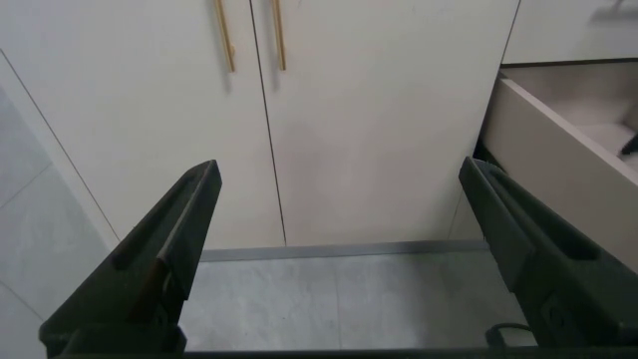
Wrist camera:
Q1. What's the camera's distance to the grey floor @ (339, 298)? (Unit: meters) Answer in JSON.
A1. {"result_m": 0.834}

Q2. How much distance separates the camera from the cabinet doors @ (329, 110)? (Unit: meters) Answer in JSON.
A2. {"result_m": 0.600}

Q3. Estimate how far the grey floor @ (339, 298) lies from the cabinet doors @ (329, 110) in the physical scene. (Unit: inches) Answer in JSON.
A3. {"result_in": 19.3}

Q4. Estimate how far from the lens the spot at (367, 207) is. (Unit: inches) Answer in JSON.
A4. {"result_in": 29.7}

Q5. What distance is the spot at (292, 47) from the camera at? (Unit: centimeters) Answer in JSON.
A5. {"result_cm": 53.1}

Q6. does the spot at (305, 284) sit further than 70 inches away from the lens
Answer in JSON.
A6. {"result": false}

